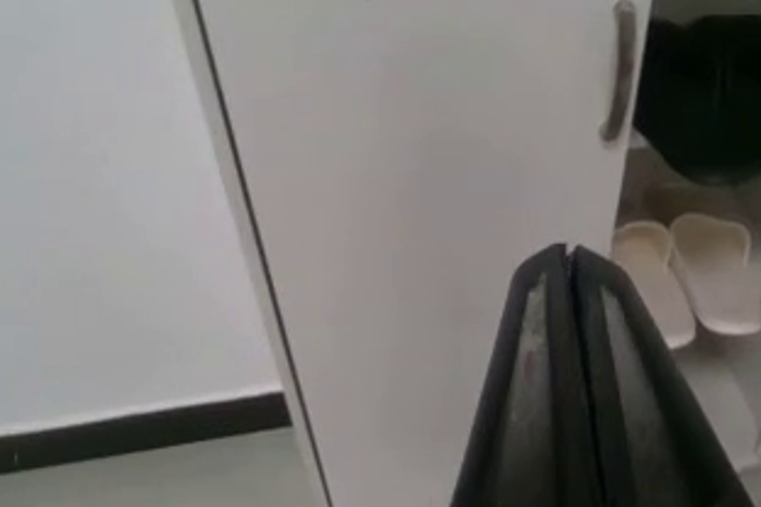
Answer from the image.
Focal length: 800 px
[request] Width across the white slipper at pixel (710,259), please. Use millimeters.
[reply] ~78 mm.
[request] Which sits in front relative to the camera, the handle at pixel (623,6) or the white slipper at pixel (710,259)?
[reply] The handle.
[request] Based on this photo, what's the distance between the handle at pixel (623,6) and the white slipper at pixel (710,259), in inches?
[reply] ~18.1 in.
